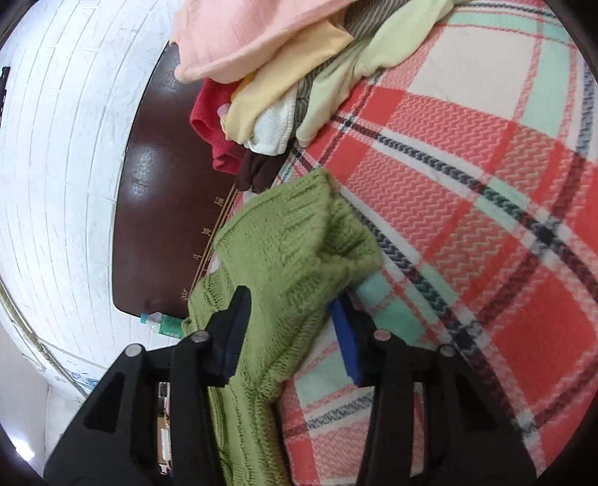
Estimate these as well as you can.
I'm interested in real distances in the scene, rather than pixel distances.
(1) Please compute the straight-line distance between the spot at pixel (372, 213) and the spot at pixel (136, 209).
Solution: Roughly 430 mm
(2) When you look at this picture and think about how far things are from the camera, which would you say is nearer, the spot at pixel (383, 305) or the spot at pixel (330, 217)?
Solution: The spot at pixel (383, 305)
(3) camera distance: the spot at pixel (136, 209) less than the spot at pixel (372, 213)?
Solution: No
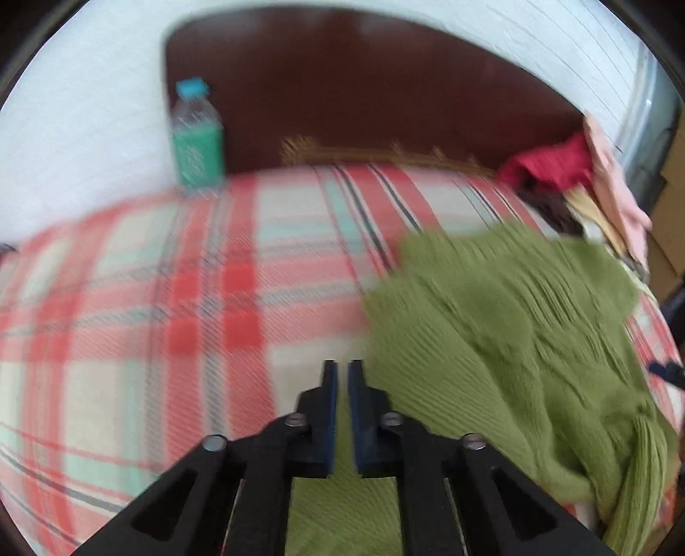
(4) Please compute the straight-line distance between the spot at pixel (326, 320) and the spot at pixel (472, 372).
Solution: Roughly 106 mm
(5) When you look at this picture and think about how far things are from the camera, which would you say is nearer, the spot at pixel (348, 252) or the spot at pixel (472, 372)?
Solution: The spot at pixel (472, 372)
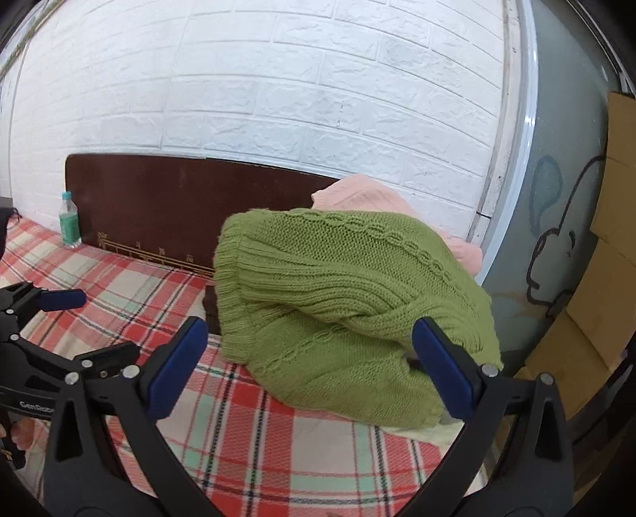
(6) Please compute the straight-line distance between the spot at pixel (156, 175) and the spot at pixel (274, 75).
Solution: Roughly 297 mm
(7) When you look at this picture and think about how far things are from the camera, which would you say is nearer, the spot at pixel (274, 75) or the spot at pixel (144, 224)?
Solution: The spot at pixel (274, 75)
